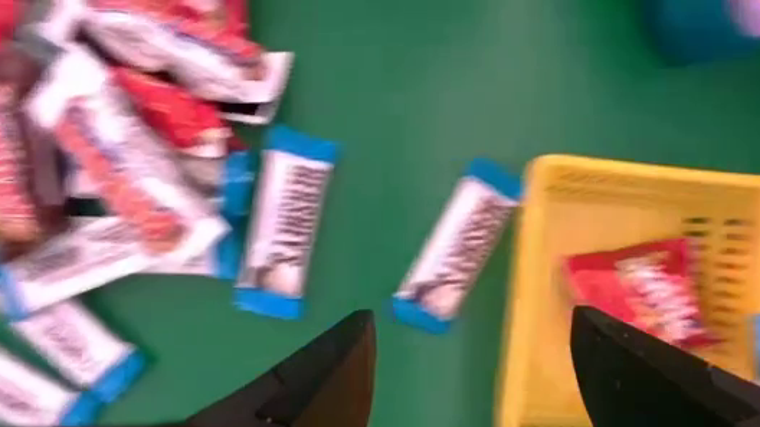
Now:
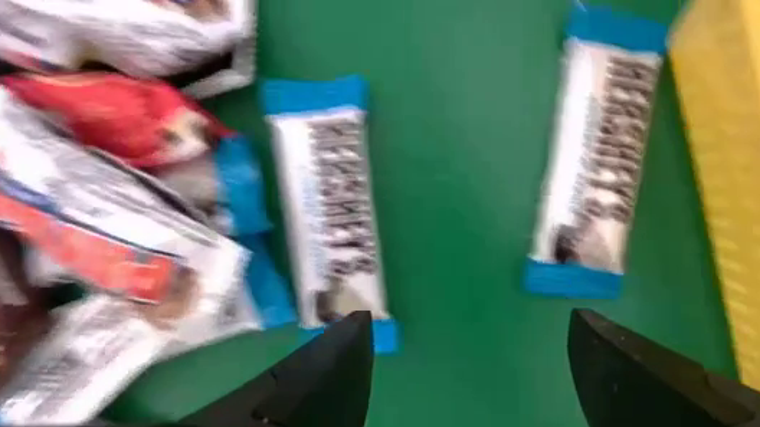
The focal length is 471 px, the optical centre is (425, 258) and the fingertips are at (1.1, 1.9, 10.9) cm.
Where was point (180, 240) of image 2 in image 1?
[187, 207]
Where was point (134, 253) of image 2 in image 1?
[154, 205]
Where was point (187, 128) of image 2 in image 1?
[214, 137]
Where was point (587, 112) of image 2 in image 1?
[462, 221]
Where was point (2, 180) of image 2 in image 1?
[86, 131]
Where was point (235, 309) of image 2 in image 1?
[203, 259]
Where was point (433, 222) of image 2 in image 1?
[349, 249]
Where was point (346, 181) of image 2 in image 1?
[302, 205]
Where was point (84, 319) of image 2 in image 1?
[97, 230]
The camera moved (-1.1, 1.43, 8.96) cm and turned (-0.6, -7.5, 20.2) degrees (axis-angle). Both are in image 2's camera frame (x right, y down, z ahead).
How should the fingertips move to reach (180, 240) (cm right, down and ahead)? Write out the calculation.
Match in image 1: (187, 207)
Lens distortion: small
Without the rotation = (187, 207) rotated by (0.6, 7.5, -20.2) degrees = (255, 275)
Parallax in x = 255 − 180 = 75 px
Pixels from centre = 255 − 425 = -170 px
Depth = (focal length × move right − pixels from centre × move ahead) / parallax = (471 × (-1.1) − (-170) × 8.96) / 75 = (-518.1 − (-1523.2)) / 75 = 1005.1 / 75 = 13.4 cm
Right of the camera = (x − centre x) × depth / focal length = (180 − 425) × 13.4 / 471 = -7.0 cm
Down from the camera = (y − centre y) × depth / focal length = (240 − 258) × 13.4 / 471 = -0.5 cm
From the fingertips = (right, down, depth) − fingertips = (-7.0, -0.5, 13.4) − (1.1, 1.9, 10.9) = (-8.1, -2.4, 2.5) cm
Between the fingers? no
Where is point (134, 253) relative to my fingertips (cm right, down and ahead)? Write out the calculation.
Match in image 1: (154, 205)
Lens distortion: small
Without the rotation = (154, 205) rotated by (0.6, 7.5, -20.2) degrees = (227, 284)
Parallax in x = 227 − 134 = 93 px
Pixels from centre = 227 − 425 = -198 px
Depth = (focal length × move right − pixels from centre × move ahead) / parallax = (471 × (-1.1) − (-198) × 8.96) / 93 = (-518.1 − (-1774.08)) / 93 = 1255.98 / 93 = 13.5 cm
Right of the camera = (x − centre x) × depth / focal length = (134 − 425) × 13.5 / 471 = -8.3 cm
Down from the camera = (y − centre y) × depth / focal length = (253 − 258) × 13.5 / 471 = -0.1 cm
From the fingertips = (right, down, depth) − fingertips = (-8.3, -0.1, 13.5) − (1.1, 1.9, 10.9) = (-9.4, -2.0, 2.6) cm
Between the fingers? no
